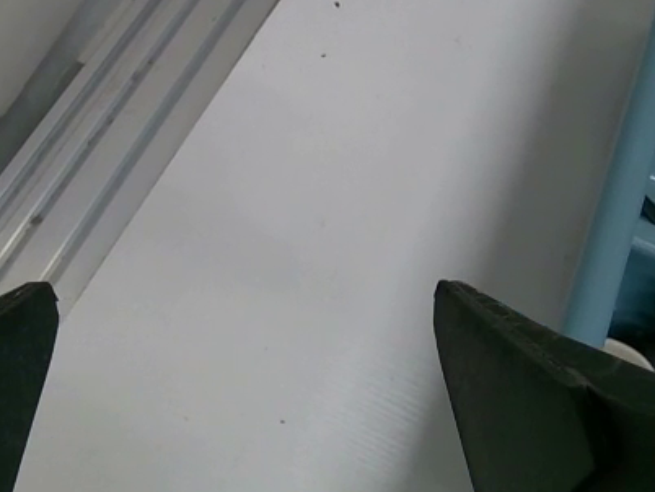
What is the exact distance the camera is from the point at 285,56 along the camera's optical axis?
1.418ft

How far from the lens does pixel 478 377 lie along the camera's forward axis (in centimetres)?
12.4

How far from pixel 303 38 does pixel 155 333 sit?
227 millimetres

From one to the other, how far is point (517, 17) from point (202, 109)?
0.24 metres

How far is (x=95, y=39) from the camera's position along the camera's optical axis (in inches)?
20.60

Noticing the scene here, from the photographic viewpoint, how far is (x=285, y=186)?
0.40 m

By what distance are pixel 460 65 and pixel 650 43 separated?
12.3 cm

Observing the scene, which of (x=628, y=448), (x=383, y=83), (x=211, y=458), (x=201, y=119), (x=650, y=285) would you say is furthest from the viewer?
(x=383, y=83)

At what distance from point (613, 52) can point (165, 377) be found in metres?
0.39

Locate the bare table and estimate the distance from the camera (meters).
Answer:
[277, 233], 0.384 meters

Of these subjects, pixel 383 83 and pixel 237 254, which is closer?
pixel 237 254

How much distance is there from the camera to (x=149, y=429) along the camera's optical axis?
0.33 metres

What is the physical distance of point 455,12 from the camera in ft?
1.53

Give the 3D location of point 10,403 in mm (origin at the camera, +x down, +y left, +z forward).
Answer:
(31, 62, 120)

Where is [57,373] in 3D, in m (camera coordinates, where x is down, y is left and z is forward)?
(0.069, 0.146, 0.334)

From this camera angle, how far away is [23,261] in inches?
14.44

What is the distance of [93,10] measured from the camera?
506mm

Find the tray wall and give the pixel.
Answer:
(629, 250)

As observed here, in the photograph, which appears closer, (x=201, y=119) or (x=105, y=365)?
(x=105, y=365)
